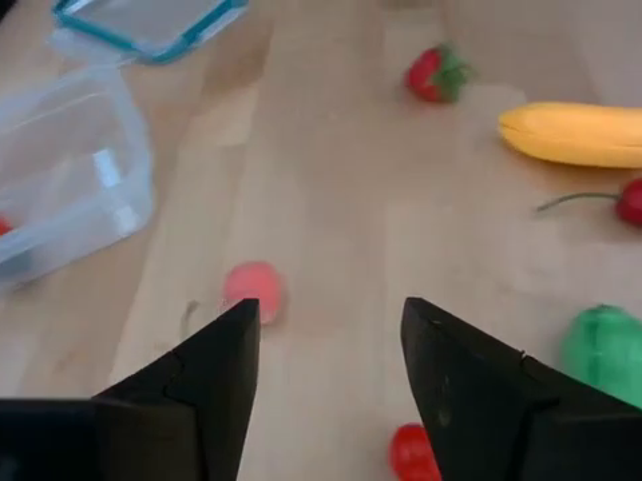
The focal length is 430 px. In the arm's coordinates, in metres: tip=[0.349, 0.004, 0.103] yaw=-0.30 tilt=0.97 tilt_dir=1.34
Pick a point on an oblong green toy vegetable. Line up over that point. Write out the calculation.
Oblong green toy vegetable: at (609, 342)
Going straight down, the gripper lands at: (332, 424)
Gap right in the picture ≈ 0.119 m
Gap up in the picture ≈ 0.024 m
Picture right, in the arm's axes = (cos(yaw), sin(yaw)) = (cos(-0.30), sin(-0.30)) = (0.955, -0.296)
Picture up, in the arm's axes = (-sin(yaw), cos(yaw)) = (0.296, 0.955)
Move = gap right × picture right + gap up × picture up = 0.119 × (0.955, -0.296) + 0.024 × (0.296, 0.955) = (0.121, -0.012) m
Goal = tip + move = (0.349, 0.004) + (0.121, -0.012) = (0.470, -0.008) m
Distance to move = √(0.121² + (-0.012)²) = 0.122 m
Lined up already (within 0.02 m)? 0.122 ≥ 0.02, so no
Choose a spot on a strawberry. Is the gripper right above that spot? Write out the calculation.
Strawberry: at (436, 78)
Going straight down, the gripper lands at: (332, 424)
Gap right in the picture ≈ 0.082 m
Gap up in the picture ≈ 0.208 m
Picture right, in the arm's axes = (cos(yaw), sin(yaw)) = (cos(-0.30), sin(-0.30)) = (0.955, -0.296)
Picture up, in the arm's axes = (-sin(yaw), cos(yaw)) = (0.296, 0.955)
Move = gap right × picture right + gap up × picture up = 0.082 × (0.955, -0.296) + 0.208 × (0.296, 0.955) = (0.140, 0.174) m
Goal = tip + move = (0.349, 0.004) + (0.140, 0.174) = (0.489, 0.178) m
Distance to move = √(0.140² + 0.174²) = 0.223 m
Lined up (within 0.02 m)? 0.223 ≥ 0.02, so no
